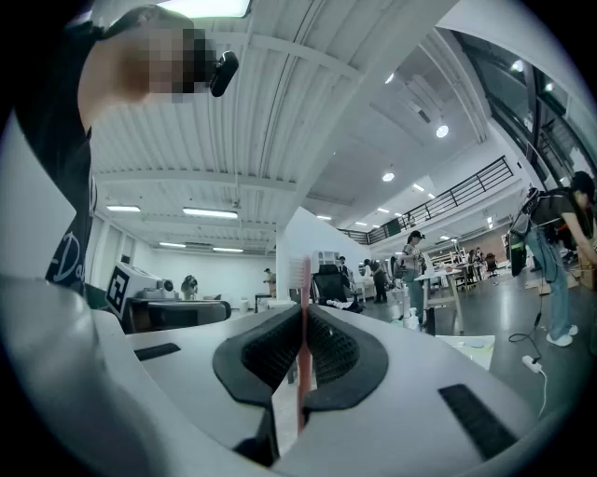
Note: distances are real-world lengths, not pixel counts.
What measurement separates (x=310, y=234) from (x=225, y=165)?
3.21m

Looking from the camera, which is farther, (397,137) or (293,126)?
(397,137)

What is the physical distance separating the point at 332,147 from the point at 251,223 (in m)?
3.05

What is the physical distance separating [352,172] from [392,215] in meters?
4.67

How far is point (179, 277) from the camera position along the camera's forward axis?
439.0 cm

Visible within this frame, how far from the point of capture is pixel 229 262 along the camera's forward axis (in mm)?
5361

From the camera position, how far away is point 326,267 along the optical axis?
90.22 inches

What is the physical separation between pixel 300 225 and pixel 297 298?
234.9cm

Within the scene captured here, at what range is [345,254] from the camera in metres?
5.12

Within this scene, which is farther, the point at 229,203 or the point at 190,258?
the point at 190,258

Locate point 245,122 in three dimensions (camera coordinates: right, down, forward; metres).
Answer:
(-0.681, -1.339, 1.302)

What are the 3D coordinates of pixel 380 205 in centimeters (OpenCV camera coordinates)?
(432.7, -182.5, 739.0)

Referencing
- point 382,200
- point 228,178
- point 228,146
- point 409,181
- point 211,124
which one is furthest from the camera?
point 382,200

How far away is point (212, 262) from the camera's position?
5.09 metres

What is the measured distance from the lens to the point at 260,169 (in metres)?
2.06

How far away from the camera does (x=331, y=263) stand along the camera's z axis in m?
4.59

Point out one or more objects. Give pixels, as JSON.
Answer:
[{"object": "pink toothbrush", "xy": [304, 279]}]

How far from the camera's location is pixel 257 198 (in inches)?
111.65
